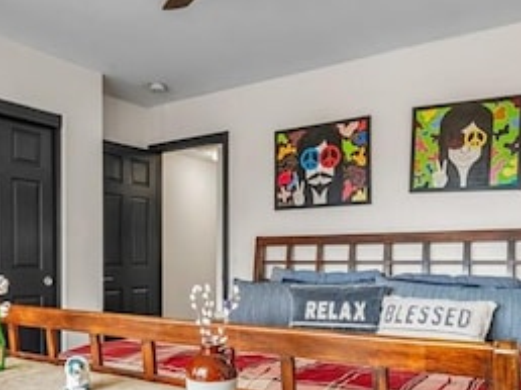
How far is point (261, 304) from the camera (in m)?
3.32
